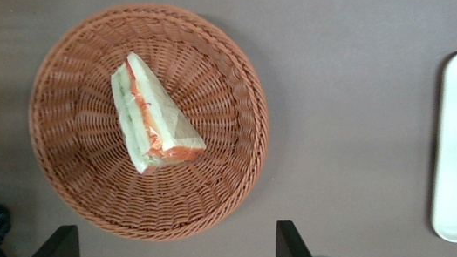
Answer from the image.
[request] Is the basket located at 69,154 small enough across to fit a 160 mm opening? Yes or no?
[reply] No
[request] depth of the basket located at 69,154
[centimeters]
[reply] 44.6 cm
